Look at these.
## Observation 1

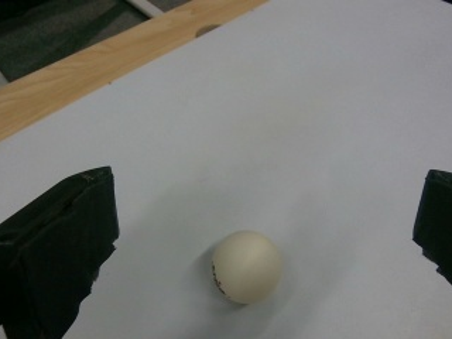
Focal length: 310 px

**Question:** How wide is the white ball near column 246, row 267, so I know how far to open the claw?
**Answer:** 0.038 metres

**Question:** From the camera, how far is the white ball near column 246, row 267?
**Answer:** 0.158 metres

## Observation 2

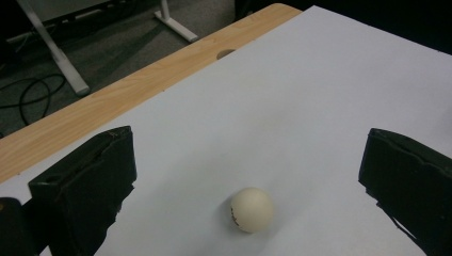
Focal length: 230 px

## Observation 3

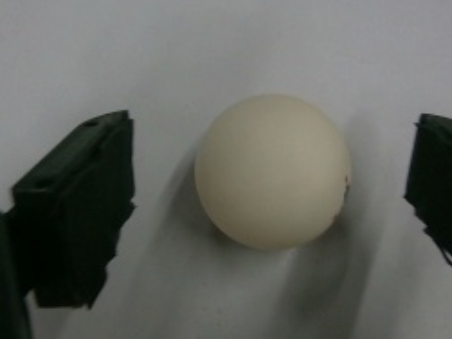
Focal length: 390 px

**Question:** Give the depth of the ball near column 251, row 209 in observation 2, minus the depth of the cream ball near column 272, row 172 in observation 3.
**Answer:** 0.114 metres

